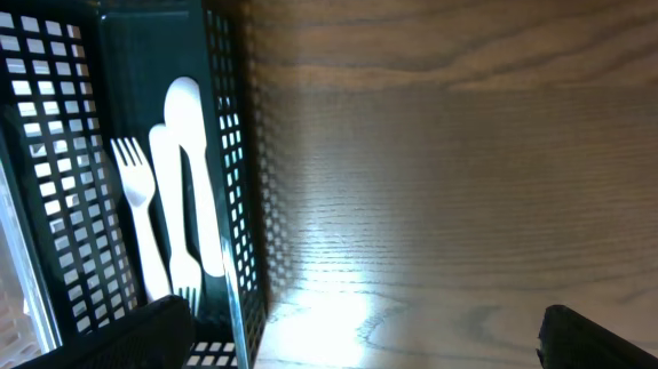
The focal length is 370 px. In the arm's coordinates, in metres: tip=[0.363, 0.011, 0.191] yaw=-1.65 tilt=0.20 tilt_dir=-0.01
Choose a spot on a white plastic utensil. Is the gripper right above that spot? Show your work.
White plastic utensil: at (184, 114)
Where the gripper would land: (367, 178)
Offset right in the picture ≈ -0.135 m
Offset up in the picture ≈ 0.049 m
Picture right, in the arm's axes = (cos(yaw), sin(yaw)) = (cos(-1.65), sin(-1.65)) = (-0.079, -0.997)
Picture up, in the arm's axes = (-sin(yaw), cos(yaw)) = (0.997, -0.079)
Move = offset right × picture right + offset up × picture up = -0.135 × (-0.079, -0.997) + 0.049 × (0.997, -0.079) = (0.060, 0.131) m
Target = tip + move = (0.363, 0.011) + (0.060, 0.131) = (0.423, 0.142) m
Distance to move = √(0.060² + 0.131²) = 0.144 m
Lined up (within 0.02 m)? 0.144 ≥ 0.02, so no
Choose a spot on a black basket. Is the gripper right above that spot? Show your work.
Black basket: at (100, 46)
Where the gripper would land: (367, 178)
Offset right in the picture ≈ -0.193 m
Offset up in the picture ≈ 0.098 m
Picture right, in the arm's axes = (cos(yaw), sin(yaw)) = (cos(-1.65), sin(-1.65)) = (-0.079, -0.997)
Picture up, in the arm's axes = (-sin(yaw), cos(yaw)) = (0.997, -0.079)
Move = offset right × picture right + offset up × picture up = -0.193 × (-0.079, -0.997) + 0.098 × (0.997, -0.079) = (0.113, 0.185) m
Target = tip + move = (0.363, 0.011) + (0.113, 0.185) = (0.476, 0.196) m
Distance to move = √(0.113² + 0.185²) = 0.217 m
Lined up (within 0.02 m)? 0.217 ≥ 0.02, so no
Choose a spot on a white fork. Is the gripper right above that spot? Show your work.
White fork: at (135, 173)
Where the gripper would land: (367, 178)
Offset right in the picture ≈ -0.180 m
Offset up in the picture ≈ 0.005 m
Picture right, in the arm's axes = (cos(yaw), sin(yaw)) = (cos(-1.65), sin(-1.65)) = (-0.079, -0.997)
Picture up, in the arm's axes = (-sin(yaw), cos(yaw)) = (0.997, -0.079)
Move = offset right × picture right + offset up × picture up = -0.180 × (-0.079, -0.997) + 0.005 × (0.997, -0.079) = (0.019, 0.179) m
Target = tip + move = (0.363, 0.011) + (0.019, 0.179) = (0.382, 0.190) m
Distance to move = √(0.019² + 0.179²) = 0.180 m
Lined up (within 0.02 m)? 0.180 ≥ 0.02, so no
